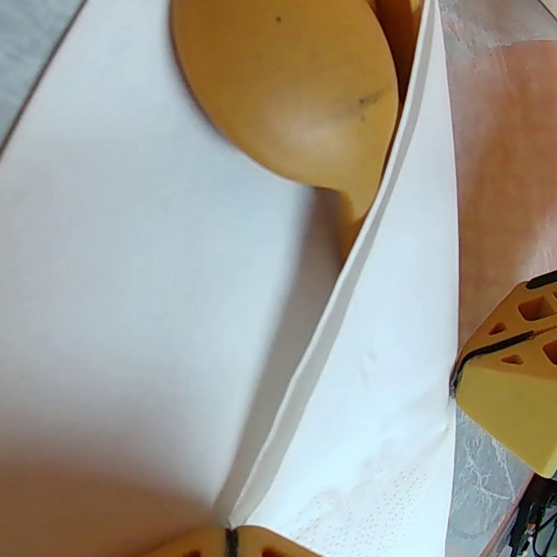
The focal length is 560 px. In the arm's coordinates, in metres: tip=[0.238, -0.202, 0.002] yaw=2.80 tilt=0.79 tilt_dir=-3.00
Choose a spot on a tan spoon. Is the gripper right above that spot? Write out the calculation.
Tan spoon: at (285, 74)
Going straight down, the gripper lands at: (183, 518)
Offset right in the image ≈ 0.003 m
Offset up in the image ≈ 0.073 m
Image right, in the arm's axes = (cos(yaw), sin(yaw)) = (cos(2.80), sin(2.80)) = (-0.942, 0.335)
Image up, in the arm's axes = (-sin(yaw), cos(yaw)) = (-0.335, -0.942)
Move = offset right × image right + offset up × image up = 0.003 × (-0.942, 0.335) + 0.073 × (-0.335, -0.942) = (-0.027, -0.068) m
Target = tip + move = (0.238, -0.202) + (-0.027, -0.068) = (0.211, -0.270) m
Distance to move = √((-0.027)² + (-0.068)²) = 0.073 m
Lined up (within 0.02 m)? 0.073 ≥ 0.02, so no
